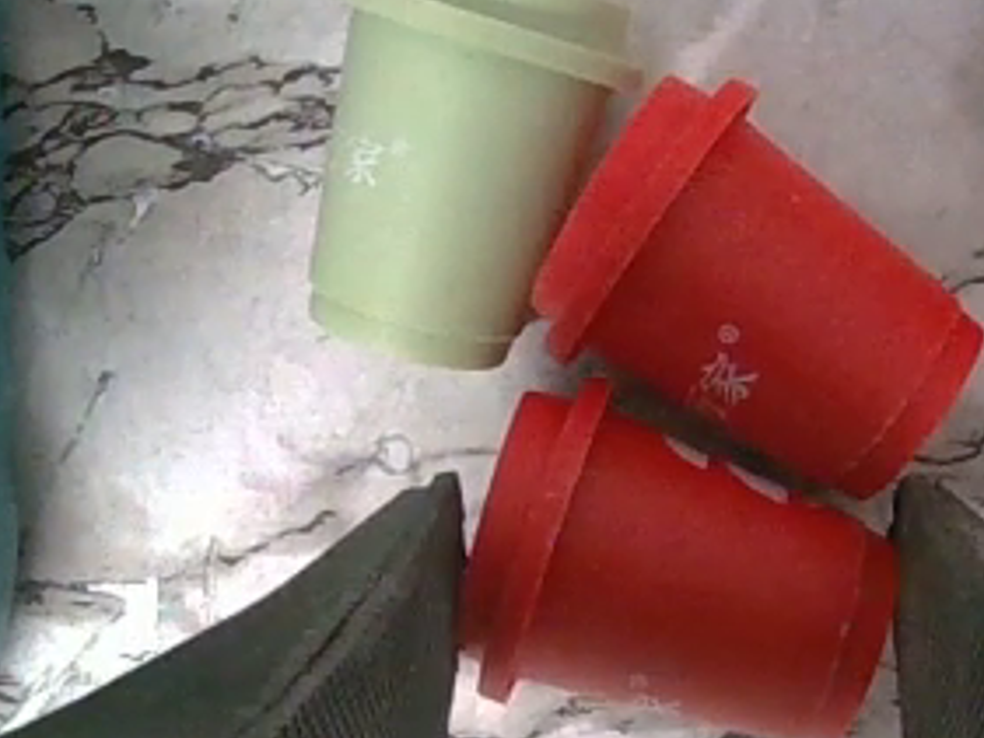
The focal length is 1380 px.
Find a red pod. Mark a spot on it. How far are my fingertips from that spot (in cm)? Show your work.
Where the fingertips would meet: at (645, 525), depth ≈ 14.9 cm
Red pod: at (709, 264), depth ≈ 13.6 cm
Forward = object depth − fingertip depth = 13.6 − 14.9 = -1.3 cm
Right of the fingertips ≈ 0.7 cm
Down from the fingertips ≈ -2.7 cm
Total distance = √(forward² + right² + down²) = √((-1.3)² + 0.7² + (-2.7)²) = 3.1 cm
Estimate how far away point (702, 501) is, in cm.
13.9
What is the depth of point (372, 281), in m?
0.15
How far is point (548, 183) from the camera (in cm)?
14.8
